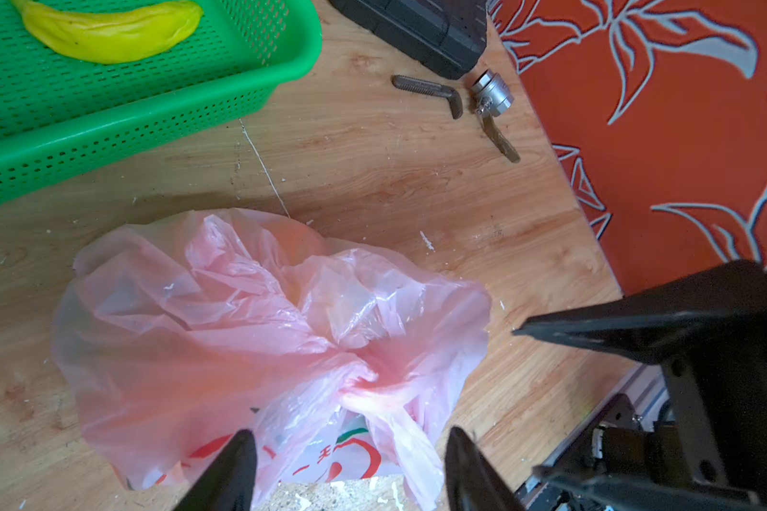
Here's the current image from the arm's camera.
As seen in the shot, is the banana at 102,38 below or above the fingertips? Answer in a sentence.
In the shot, the banana at 102,38 is above the fingertips.

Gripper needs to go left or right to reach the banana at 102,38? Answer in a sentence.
The banana at 102,38 is positioned to the gripper's left.

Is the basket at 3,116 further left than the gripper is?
Yes

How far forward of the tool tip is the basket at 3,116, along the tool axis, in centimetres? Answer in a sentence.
Depth-wise, along the approach, the basket at 3,116 lies in front of the fingers by 22.5 cm.

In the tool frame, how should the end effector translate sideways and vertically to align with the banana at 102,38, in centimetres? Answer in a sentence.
The in-plane displacement from the gripper axis to the banana at 102,38 amounts to 21.2 cm to the left and 12.4 cm up.

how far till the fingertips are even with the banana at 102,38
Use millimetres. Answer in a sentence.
Counting only the direction the gripper points, the banana at 102,38 is ahead of the jaw tips by 275 mm.

